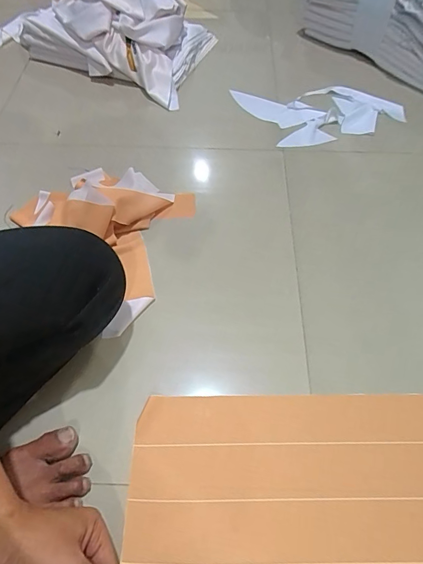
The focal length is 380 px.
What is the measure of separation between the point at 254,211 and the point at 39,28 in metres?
0.649

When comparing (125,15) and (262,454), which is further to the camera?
(125,15)

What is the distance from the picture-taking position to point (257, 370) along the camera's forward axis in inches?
21.77

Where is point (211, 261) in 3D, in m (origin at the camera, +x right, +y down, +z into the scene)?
(0.000, -0.036, 0.654)

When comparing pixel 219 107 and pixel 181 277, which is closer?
pixel 181 277

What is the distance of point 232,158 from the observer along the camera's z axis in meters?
0.767

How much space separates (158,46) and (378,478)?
88.1cm

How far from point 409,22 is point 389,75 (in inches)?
5.41

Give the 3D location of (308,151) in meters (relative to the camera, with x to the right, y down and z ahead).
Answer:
(0.194, -0.261, 0.766)

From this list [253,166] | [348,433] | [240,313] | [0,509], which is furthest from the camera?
[253,166]

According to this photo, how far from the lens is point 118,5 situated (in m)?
0.805

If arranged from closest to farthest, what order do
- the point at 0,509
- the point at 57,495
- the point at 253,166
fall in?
the point at 0,509, the point at 57,495, the point at 253,166

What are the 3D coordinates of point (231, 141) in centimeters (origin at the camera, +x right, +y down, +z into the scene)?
(4.1, -29.1, 79.1)

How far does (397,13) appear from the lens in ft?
2.666

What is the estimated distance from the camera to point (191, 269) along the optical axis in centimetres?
64.4

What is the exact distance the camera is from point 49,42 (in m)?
0.862

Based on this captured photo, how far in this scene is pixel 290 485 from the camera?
44.6 cm

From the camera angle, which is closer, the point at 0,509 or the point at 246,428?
the point at 0,509

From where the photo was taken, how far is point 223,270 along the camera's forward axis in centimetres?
64.7

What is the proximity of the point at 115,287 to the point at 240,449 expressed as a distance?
0.249 m

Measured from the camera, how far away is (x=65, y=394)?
1.642 ft

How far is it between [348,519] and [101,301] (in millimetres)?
371

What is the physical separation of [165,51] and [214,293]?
22.98 inches
